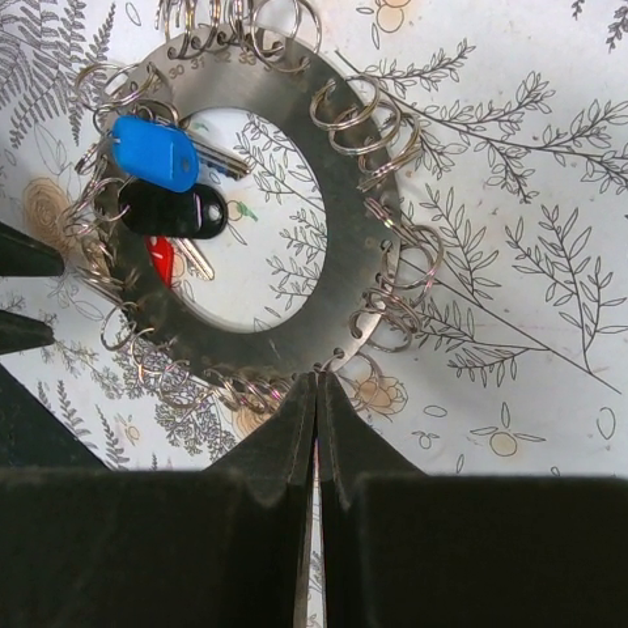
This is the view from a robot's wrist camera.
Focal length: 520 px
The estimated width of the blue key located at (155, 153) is 2cm.
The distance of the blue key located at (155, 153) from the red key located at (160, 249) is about 5cm.
